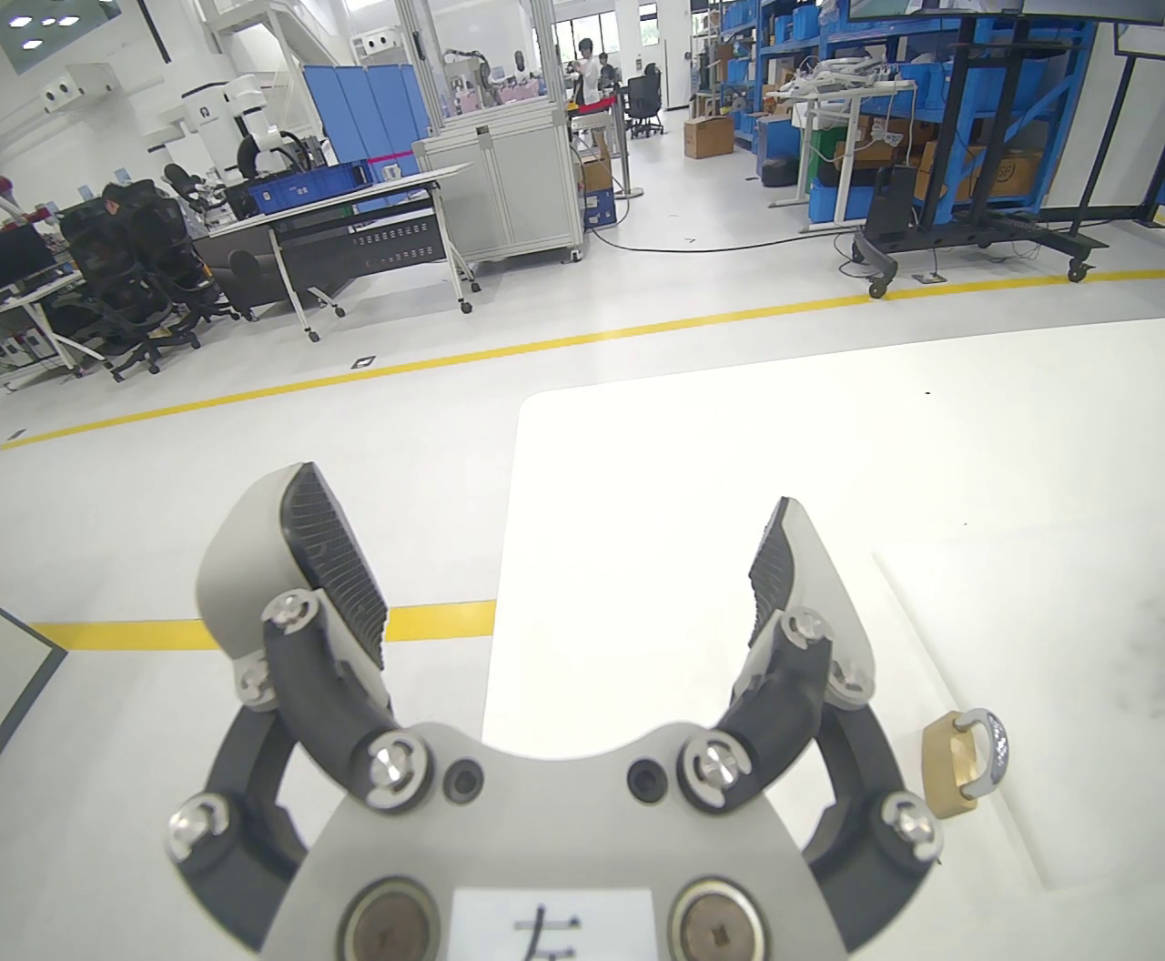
how wide the brass padlock at (952, 782) is?
Answer: Probably around 4.0 cm.
